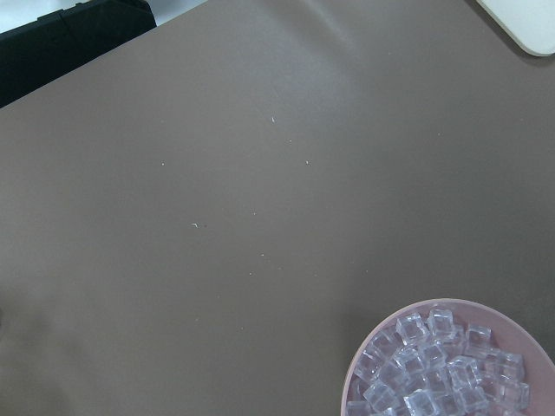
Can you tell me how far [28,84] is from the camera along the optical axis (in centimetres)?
53.7

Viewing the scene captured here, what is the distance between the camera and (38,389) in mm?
404

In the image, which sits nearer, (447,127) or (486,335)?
(486,335)

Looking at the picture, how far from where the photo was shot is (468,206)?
491mm

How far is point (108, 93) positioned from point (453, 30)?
1.573 ft

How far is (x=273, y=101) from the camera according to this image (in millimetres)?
519

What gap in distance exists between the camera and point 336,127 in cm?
51.3

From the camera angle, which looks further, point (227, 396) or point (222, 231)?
point (222, 231)

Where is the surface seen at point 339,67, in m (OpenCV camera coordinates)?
(0.082, -0.192, 0.541)

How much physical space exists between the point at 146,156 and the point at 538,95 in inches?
20.67

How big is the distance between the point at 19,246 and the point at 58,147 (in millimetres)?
124

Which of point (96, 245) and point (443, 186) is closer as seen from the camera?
point (96, 245)

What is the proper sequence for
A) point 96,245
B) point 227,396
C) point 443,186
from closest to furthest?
point 227,396 → point 96,245 → point 443,186

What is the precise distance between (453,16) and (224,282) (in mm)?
495

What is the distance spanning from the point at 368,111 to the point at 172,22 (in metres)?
0.291

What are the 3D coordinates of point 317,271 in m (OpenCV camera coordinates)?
(0.045, 0.070, 0.457)

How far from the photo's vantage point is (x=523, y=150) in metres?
0.519

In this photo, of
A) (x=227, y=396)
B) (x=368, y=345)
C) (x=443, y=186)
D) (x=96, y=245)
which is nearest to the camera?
(x=368, y=345)

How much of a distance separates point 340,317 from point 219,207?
7.28 inches

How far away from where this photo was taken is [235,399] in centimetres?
41.2

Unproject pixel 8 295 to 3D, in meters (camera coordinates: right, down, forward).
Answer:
(-0.289, 0.091, 0.430)

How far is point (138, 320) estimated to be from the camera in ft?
1.411

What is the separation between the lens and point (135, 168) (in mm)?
481
